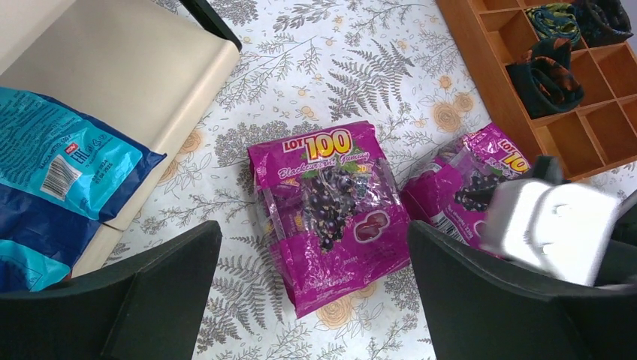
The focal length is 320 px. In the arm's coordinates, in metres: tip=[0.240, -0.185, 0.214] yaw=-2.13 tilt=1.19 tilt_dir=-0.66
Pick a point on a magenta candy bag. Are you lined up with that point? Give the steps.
Magenta candy bag: pixel (333, 214)
Going straight down, the gripper lands at: (279, 252)
Offset right in the image ≈ 0.048 m
Offset up in the image ≈ 0.036 m
Image right, in the arm's axes = (cos(yaw), sin(yaw)) = (cos(-2.13), sin(-2.13)) = (-0.531, -0.848)
Image up, in the arm's axes = (-sin(yaw), cos(yaw)) = (0.848, -0.531)
Move = offset right * image right + offset up * image up = 0.048 * (-0.531, -0.848) + 0.036 * (0.848, -0.531) = (0.005, -0.060) m
Goal = tip + move = (0.240, -0.185) + (0.005, -0.060) = (0.245, -0.245) m
Distance to move = sqrt(0.005^2 + (-0.060)^2) = 0.060 m
Lined up (within 0.02 m)? 0.060 >= 0.02, so no
